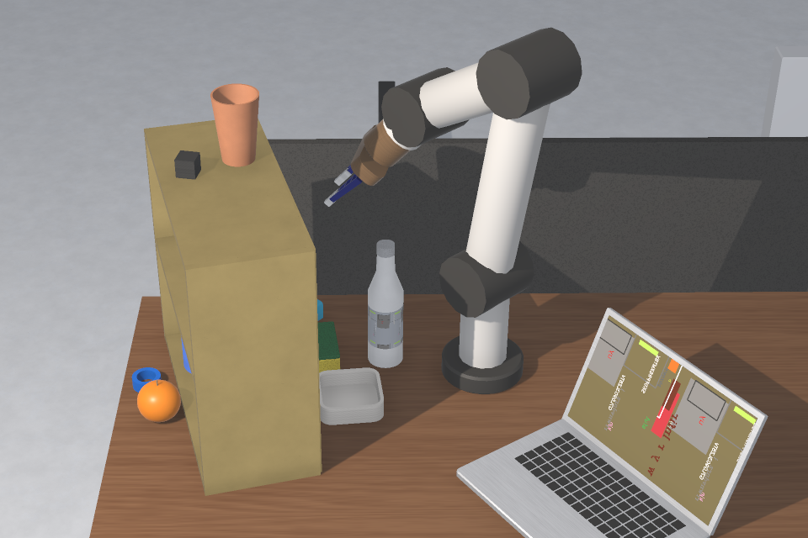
Any idea how far the laptop near (625, 449) is from the block near (188, 165), in feet?
Answer:
2.6 feet.
What depth does the camera see the block near (188, 165) at, in feet?
Answer:
7.2 feet.
Give me the depth of the laptop near (625, 449). In feet, please.
Answer:
7.4 feet.
does the tray near (350, 396) exceed 3.6 feet in distance from the camera
Answer:
Yep.
What's the depth to the spot at (248, 26), in feet?
Answer:
17.4 feet.
What distance separates the spot at (224, 410) from the camera, in feet?
Answer:
7.0 feet.
